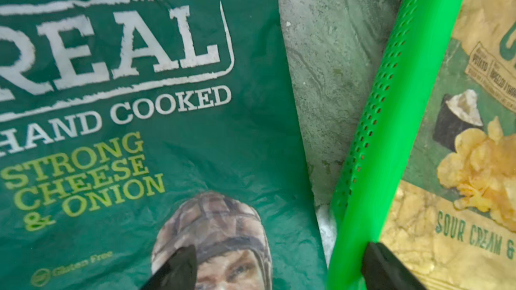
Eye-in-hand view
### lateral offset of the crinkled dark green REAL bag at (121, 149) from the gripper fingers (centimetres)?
Around 9.0 cm to the left.

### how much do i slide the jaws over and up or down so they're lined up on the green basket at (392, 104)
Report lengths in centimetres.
Shift 4.7 cm to the right and 4.7 cm up.

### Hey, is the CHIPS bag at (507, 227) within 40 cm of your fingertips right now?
Yes.

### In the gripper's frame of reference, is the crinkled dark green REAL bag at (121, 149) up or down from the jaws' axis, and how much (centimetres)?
Around 1.0 cm up, I think.

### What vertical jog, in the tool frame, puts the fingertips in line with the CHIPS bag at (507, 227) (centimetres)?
The gripper's vertical error to the CHIPS bag at (507, 227), expressed in its own frame, is 5.8 cm down.

